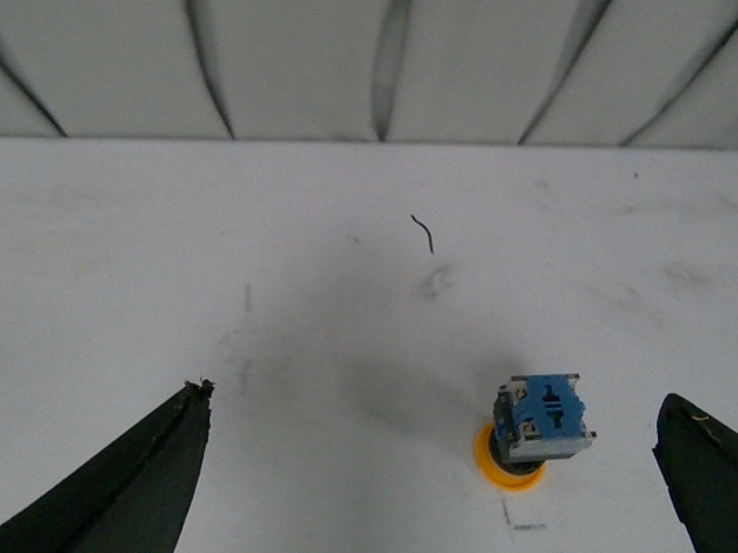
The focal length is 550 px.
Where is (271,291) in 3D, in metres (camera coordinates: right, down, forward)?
(-0.063, 0.010, 0.357)

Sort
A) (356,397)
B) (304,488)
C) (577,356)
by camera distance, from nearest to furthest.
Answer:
1. (304,488)
2. (356,397)
3. (577,356)

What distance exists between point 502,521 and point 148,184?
12.80 inches

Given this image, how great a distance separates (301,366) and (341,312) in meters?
0.044

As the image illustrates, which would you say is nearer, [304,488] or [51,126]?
[304,488]

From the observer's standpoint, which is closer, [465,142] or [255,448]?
[255,448]

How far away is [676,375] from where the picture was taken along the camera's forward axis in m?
0.339

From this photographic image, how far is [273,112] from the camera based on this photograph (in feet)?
1.262

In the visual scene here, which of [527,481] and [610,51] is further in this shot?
[610,51]

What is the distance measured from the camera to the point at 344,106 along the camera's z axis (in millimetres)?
381

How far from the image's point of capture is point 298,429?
1.004 feet

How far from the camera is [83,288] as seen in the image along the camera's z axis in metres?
0.351

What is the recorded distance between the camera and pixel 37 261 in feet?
1.184

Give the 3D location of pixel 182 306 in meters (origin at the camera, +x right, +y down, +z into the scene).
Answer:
(-0.117, 0.019, 0.347)

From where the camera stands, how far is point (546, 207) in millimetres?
414

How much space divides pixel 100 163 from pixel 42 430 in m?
0.204

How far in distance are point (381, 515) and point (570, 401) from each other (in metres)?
0.114

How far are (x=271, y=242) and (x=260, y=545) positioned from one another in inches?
7.52

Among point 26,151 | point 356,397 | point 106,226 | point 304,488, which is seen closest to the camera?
point 304,488

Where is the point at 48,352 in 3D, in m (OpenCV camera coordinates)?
(-0.188, 0.045, 0.325)

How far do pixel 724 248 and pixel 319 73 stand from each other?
0.320 meters

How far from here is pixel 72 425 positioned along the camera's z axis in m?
0.301

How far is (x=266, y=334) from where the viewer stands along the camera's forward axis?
13.36 inches
